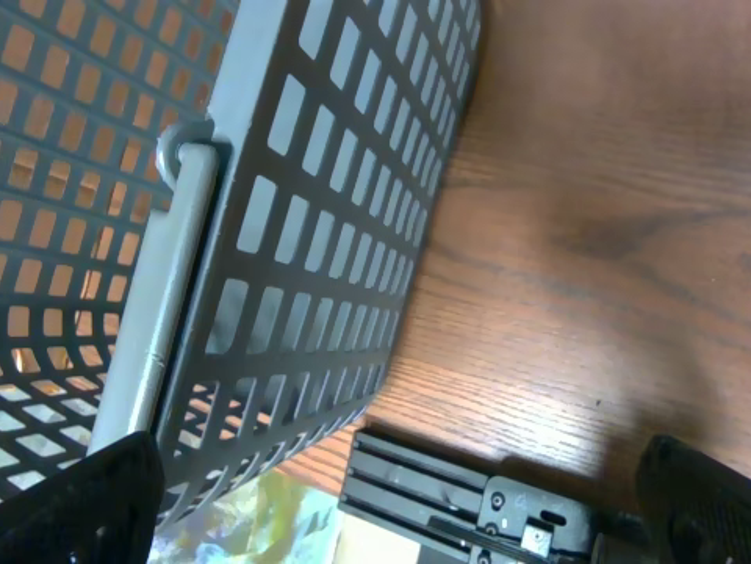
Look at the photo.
how far left or right do the fingers have to go to be in line with the grey basket located at x=283, y=235
(A) left by 3.8 centimeters (B) right by 3.8 centimeters
A
how far do I still have to push forward to be even with the grey basket located at x=283, y=235
(A) 9.6 centimeters (B) 17.2 centimeters
A
